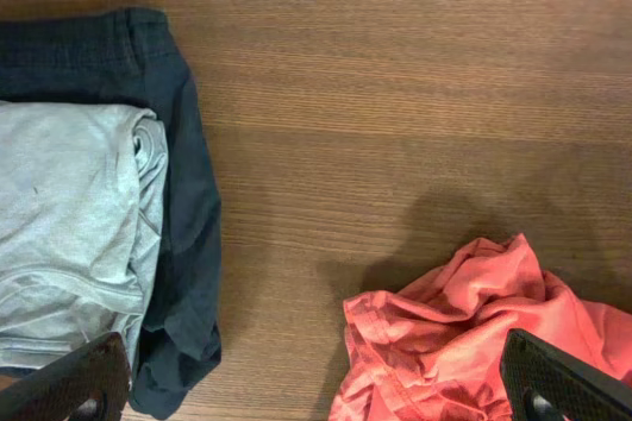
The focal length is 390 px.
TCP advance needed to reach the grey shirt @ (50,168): 20.8 cm
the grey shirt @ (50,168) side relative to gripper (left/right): left
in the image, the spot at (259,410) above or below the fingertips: below
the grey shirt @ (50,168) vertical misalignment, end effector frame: down: 2.5 cm
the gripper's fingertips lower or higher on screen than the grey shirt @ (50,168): lower
